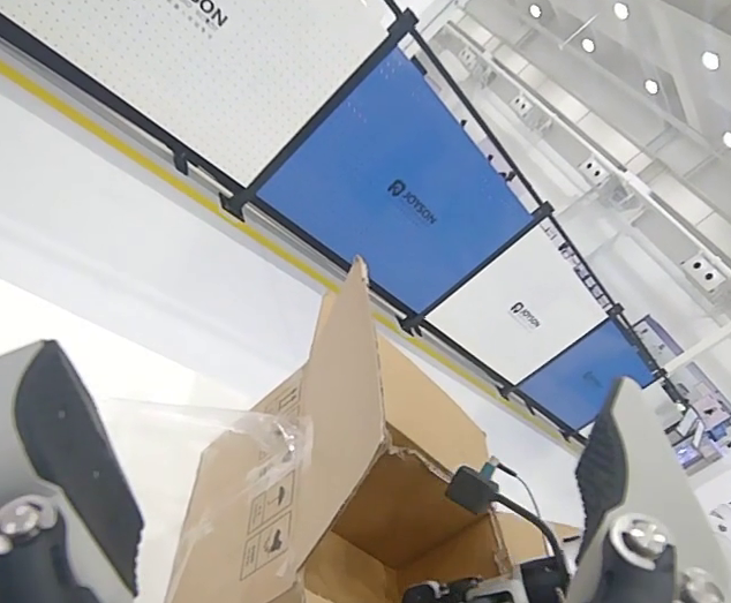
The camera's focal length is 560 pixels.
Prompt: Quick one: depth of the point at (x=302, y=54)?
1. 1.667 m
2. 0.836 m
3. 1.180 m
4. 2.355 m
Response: 4.

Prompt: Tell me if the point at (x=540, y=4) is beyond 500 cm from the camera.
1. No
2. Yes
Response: 2.

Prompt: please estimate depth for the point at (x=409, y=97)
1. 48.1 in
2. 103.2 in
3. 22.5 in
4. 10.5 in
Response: 2.

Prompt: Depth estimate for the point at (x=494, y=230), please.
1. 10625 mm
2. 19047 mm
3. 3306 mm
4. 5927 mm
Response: 3.

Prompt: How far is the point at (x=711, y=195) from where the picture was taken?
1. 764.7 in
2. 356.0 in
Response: 2.

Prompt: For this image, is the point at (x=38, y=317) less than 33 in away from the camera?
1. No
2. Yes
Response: 2.

